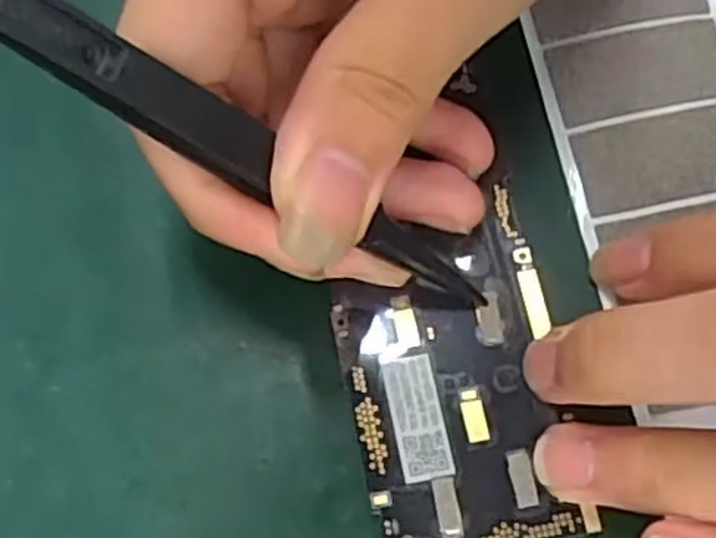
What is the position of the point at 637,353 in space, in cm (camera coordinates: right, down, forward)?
(4.7, 1.4, 14.8)

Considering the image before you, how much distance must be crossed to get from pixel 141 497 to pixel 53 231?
0.062m

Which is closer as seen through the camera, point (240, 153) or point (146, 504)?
point (240, 153)

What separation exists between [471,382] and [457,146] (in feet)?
0.162

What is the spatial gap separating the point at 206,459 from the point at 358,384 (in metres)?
0.035

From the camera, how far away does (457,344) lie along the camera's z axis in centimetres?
18.4

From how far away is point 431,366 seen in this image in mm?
183

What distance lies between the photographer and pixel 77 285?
0.632 feet

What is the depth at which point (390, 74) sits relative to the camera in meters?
0.149

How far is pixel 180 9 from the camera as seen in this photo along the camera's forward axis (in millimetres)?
144

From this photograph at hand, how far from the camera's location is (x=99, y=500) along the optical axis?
0.178 metres

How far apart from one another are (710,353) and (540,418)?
48 mm

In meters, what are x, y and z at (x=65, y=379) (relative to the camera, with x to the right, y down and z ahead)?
(-0.062, 0.024, 0.186)

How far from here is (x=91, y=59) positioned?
140 mm

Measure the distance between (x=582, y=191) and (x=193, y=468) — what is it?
0.336ft

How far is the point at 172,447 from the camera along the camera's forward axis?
0.181 metres

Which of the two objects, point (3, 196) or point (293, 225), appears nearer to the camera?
point (293, 225)

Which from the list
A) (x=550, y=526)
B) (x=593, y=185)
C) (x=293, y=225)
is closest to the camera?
(x=293, y=225)

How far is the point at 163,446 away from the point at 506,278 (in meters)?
0.080

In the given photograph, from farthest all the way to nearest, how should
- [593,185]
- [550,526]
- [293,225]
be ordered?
[593,185], [550,526], [293,225]

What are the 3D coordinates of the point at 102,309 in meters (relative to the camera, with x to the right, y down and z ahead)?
(-0.056, 0.009, 0.191)

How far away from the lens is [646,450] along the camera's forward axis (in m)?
0.157
